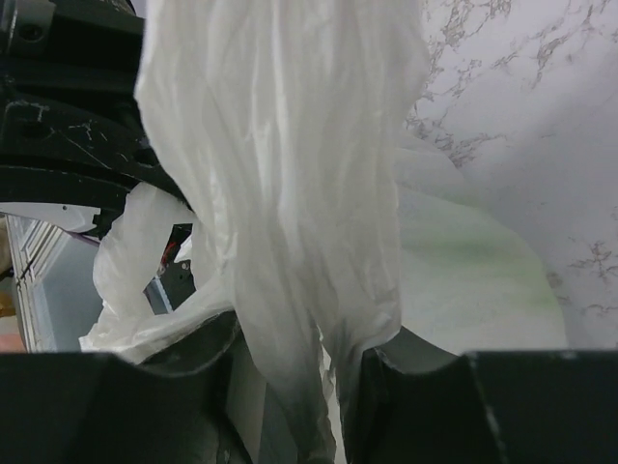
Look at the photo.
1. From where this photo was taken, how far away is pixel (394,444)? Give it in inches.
Approximately 2.6 inches
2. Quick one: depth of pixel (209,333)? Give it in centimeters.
Approximately 9.0 centimeters
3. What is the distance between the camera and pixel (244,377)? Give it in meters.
Approximately 0.096 meters
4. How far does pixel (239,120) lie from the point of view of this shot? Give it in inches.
Approximately 3.2 inches
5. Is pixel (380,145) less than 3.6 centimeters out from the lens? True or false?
False
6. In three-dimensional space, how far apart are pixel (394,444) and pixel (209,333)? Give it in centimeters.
Approximately 4.7 centimeters
